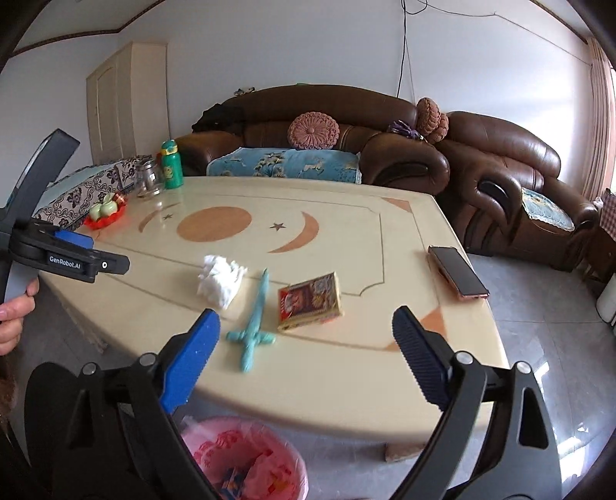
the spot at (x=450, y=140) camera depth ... 144.3 centimeters
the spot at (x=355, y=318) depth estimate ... 33.9 centimeters
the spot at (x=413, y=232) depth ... 55.1 centimeters
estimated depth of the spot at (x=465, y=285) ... 35.7 centimeters
